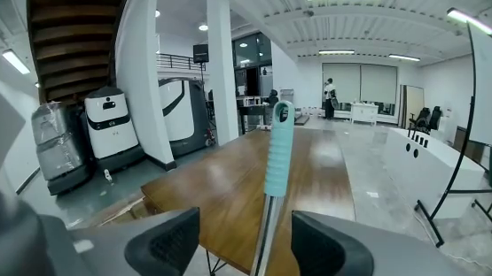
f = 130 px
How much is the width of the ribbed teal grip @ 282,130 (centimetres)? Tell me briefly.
Edge to edge, the ribbed teal grip @ 282,130 spans 2.1 centimetres.
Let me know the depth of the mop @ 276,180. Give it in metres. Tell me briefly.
Measured from the camera, the mop @ 276,180 is 0.125 metres away.
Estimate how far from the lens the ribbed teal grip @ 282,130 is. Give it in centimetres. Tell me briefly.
Looking through the camera, the ribbed teal grip @ 282,130 is about 12.4 centimetres away.
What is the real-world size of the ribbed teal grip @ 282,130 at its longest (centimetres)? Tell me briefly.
The actual length of the ribbed teal grip @ 282,130 is close to 9.5 centimetres.
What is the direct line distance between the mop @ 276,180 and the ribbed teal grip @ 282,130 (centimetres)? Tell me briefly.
The distance of the mop @ 276,180 from the ribbed teal grip @ 282,130 is about 4.9 centimetres.
